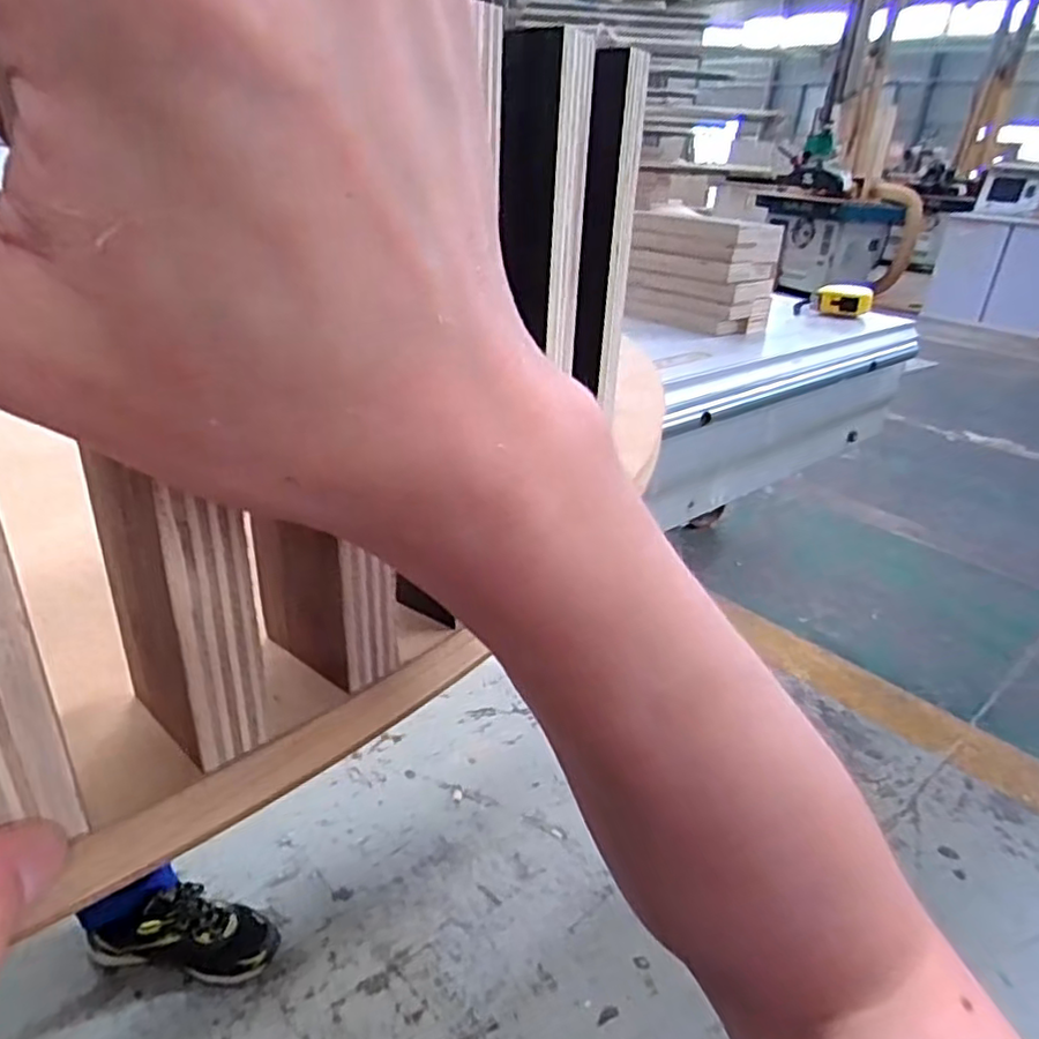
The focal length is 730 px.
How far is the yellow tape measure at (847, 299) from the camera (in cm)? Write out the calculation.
Opposite edges: (814, 298), (873, 303)
True size ≈ 7.9 cm
Size in the image = √((873 − 814)² + (303 − 298)²) = 59 px
Distance = focal length × true size ÷ size in the image = 730 × 7.9 ÷ 59 = 97.7 cm
